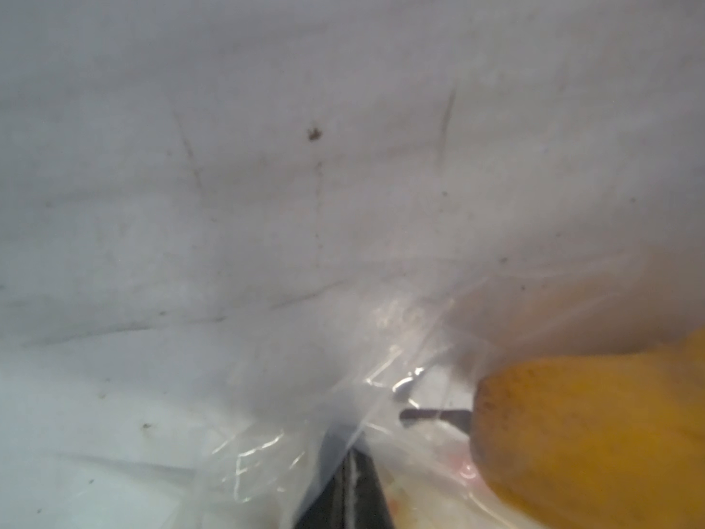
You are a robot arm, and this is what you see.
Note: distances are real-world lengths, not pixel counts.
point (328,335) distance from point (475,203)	0.043 m.
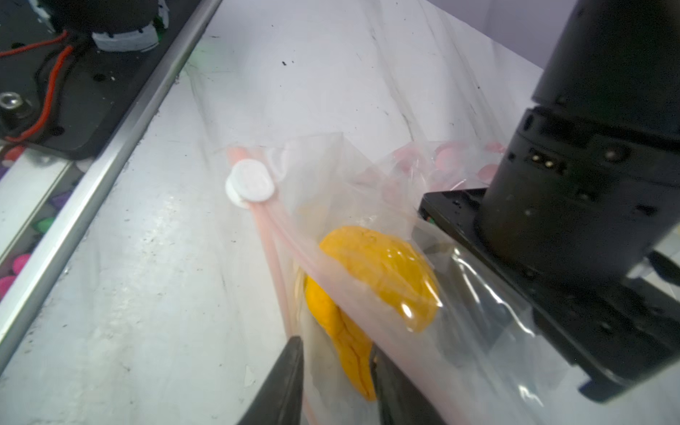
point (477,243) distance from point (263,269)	0.122 m.
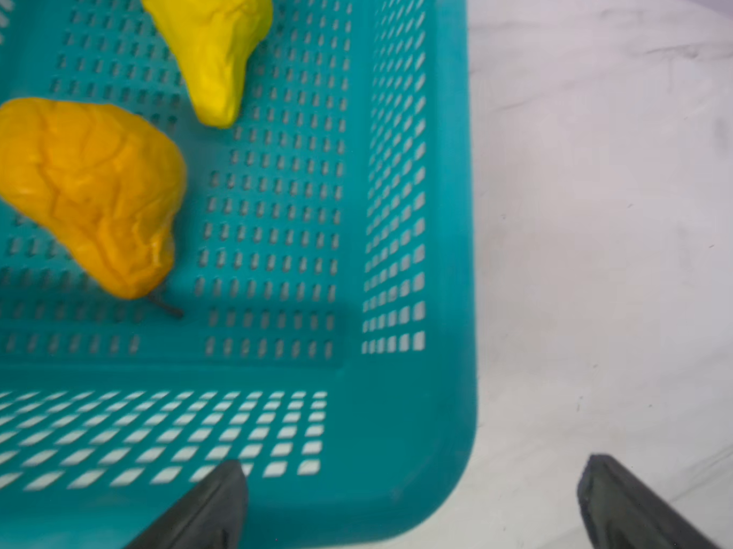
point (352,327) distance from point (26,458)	0.138 m.
